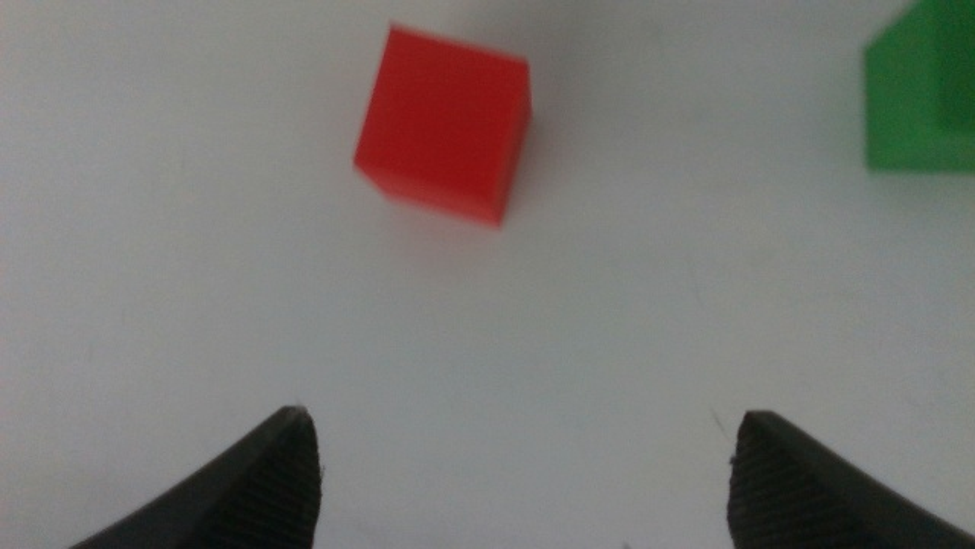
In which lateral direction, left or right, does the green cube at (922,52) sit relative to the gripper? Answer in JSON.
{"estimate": "right"}
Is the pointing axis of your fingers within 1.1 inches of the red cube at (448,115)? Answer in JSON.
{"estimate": false}
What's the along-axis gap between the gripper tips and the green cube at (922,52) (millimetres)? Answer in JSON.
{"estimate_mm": 138}
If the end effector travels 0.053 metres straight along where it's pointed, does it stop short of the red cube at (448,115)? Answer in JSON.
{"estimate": true}
